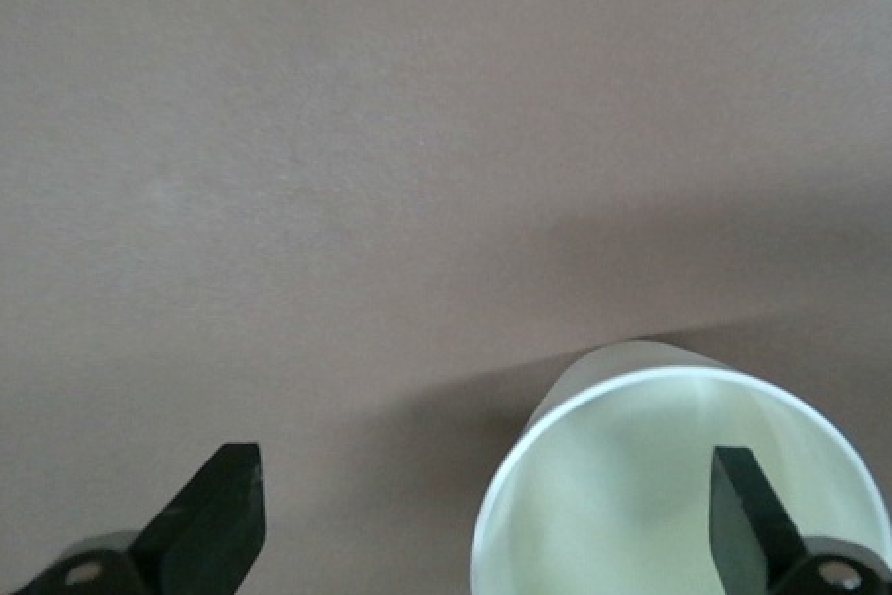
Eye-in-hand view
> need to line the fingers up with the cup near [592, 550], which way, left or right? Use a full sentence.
To reach the cup near [592, 550], the hand has to go right.
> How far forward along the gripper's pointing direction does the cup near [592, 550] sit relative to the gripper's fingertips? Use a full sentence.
Along the tool axis, the cup near [592, 550] sits beyond the tool tip by 44 mm.
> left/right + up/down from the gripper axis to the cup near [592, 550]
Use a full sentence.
To center the cup near [592, 550] on the tool axis, the gripper moves 26 mm to the right and 39 mm down.
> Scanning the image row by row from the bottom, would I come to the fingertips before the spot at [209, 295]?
Yes.
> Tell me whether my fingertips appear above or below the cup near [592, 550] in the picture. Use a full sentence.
In the picture, the fingertips are above the cup near [592, 550].
